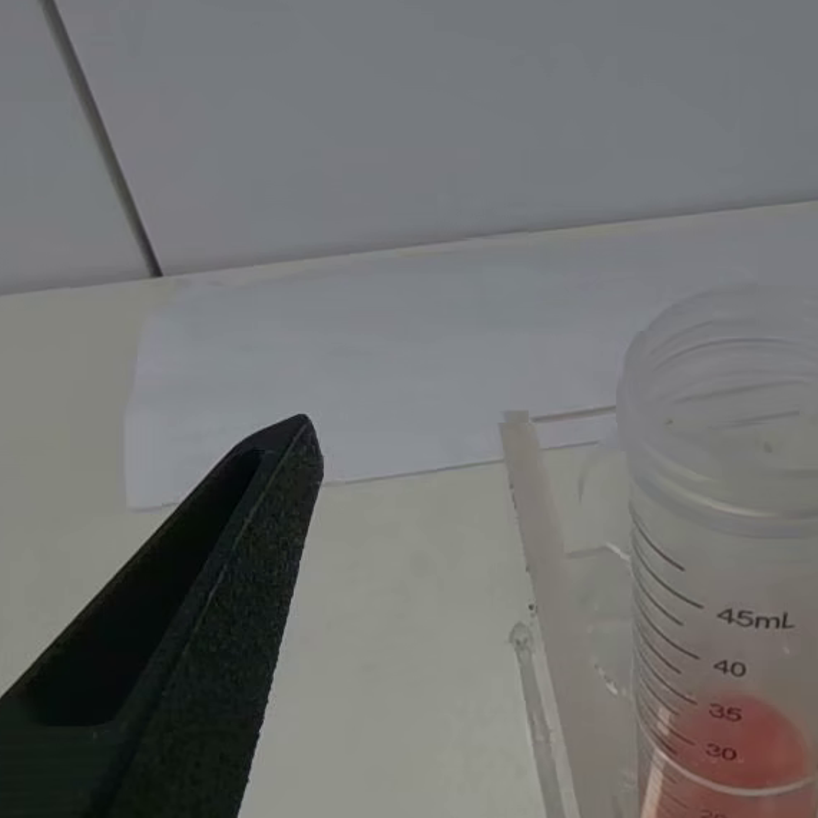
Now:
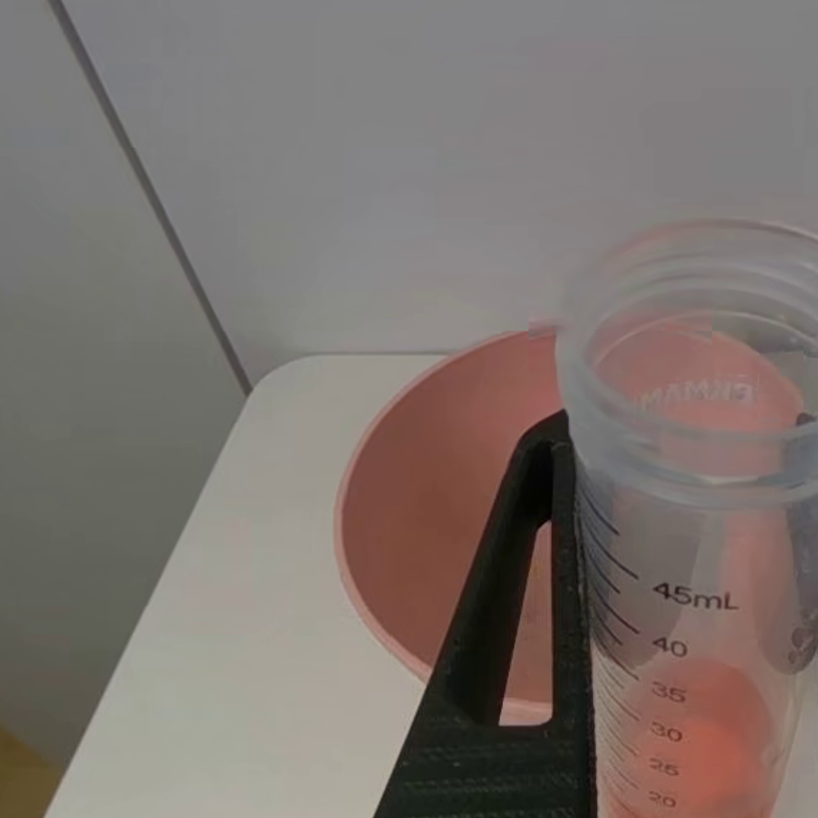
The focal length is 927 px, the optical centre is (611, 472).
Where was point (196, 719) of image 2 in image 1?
out of view
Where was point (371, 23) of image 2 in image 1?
out of view
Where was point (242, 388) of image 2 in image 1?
out of view
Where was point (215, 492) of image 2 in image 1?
out of view
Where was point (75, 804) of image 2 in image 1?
out of view
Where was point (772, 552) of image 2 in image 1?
moved
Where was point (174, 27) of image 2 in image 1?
out of view
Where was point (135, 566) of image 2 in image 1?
out of view
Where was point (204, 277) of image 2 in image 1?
out of view
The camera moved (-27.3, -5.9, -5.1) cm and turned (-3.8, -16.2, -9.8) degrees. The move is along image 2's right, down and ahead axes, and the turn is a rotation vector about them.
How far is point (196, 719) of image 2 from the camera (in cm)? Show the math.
In image 1: out of view, so can't triangulate
Depth ≈ 31.9 cm
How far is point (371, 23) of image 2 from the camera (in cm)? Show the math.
In image 1: out of view, so can't triangulate
Depth ≈ 31.0 cm
